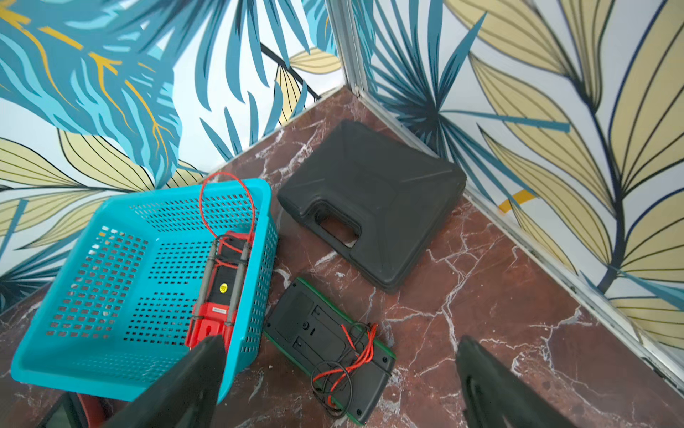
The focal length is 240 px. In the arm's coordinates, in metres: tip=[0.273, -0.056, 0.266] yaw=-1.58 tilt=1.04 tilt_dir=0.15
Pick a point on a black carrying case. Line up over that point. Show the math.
Black carrying case: at (364, 180)
Spot straight below the gripper: (387, 364)
Offset right in the picture ~ -0.007 m
Offset up in the picture ~ 0.220 m
Picture right, in the arm's axes = (cos(yaw), sin(yaw)) = (cos(-1.58), sin(-1.58)) = (-0.009, -1.000)
Picture up, in the arm's axes = (-sin(yaw), cos(yaw)) = (1.000, -0.009)
Move = offset right * picture right + offset up * picture up = -0.007 * (-0.009, -1.000) + 0.220 * (1.000, -0.009) = (0.220, 0.005) m
Goal = tip + move = (0.273, -0.056) + (0.220, 0.005) = (0.493, -0.051) m
Length of the move = sqrt(0.220**2 + 0.005**2) = 0.220 m
Lined up before the move (within 0.02 m)? 0.220 >= 0.02, so no
